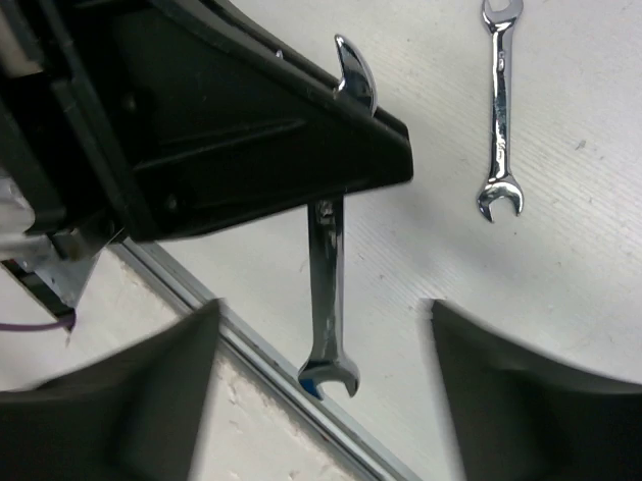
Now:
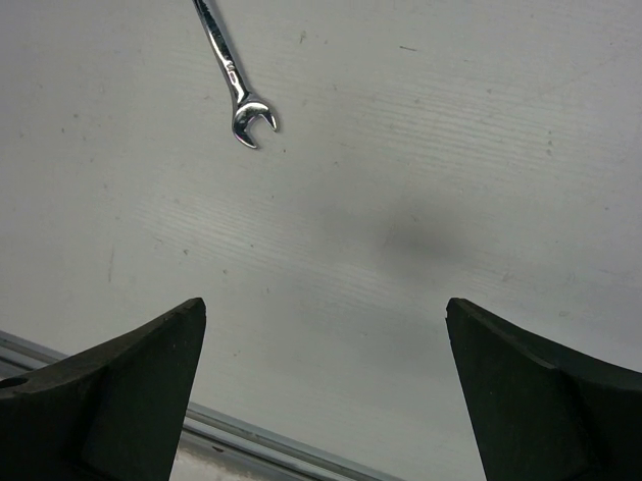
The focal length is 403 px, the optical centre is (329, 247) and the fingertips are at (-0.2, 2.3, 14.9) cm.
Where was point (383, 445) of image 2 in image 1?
out of view
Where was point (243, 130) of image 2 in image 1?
[486, 203]
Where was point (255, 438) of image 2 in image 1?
[360, 443]
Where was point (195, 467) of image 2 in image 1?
[309, 449]
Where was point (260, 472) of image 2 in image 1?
[358, 475]
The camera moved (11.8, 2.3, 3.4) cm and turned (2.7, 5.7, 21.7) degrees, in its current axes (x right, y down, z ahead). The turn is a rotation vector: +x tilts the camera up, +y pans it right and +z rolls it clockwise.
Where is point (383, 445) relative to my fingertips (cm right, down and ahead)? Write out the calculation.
Match in image 1: out of view, so can't triangulate
Depth: about 27.6 cm
Right of the camera: about 3.7 cm
Down from the camera: about 13.8 cm
Offset = (right, down, depth) - fingertips = (3.7, 13.8, 27.6) - (-0.2, 2.3, 14.9) = (3.9, 11.5, 12.7) cm
Between the fingers? no
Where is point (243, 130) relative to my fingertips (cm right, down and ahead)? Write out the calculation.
Match in image 1: (486, 203)
Lens distortion: small
Without the rotation = (486, 203) rotated by (-2.7, -5.7, -21.7) degrees = (419, 177)
Parallax in x = 419 - 243 = 176 px
Pixels from centre = 419 - 329 = 90 px
Depth = (focal length * move right - pixels from centre * move ahead) / parallax = (403 * 11.8 - 90 * 3.4) / 176 = (4755.4 - 306) / 176 = 4449.4 / 176 = 25.3 cm
Right of the camera = (x - centre x) * depth / focal length = (243 - 329) * 25.3 / 403 = -5.4 cm
Down from the camera = (y - centre y) * depth / focal length = (130 - 247) * 25.3 / 403 = -7.3 cm
Offset = (right, down, depth) - fingertips = (-5.4, -7.3, 25.3) - (-0.2, 2.3, 14.9) = (-5.2, -9.6, 10.4) cm
Between the fingers? no
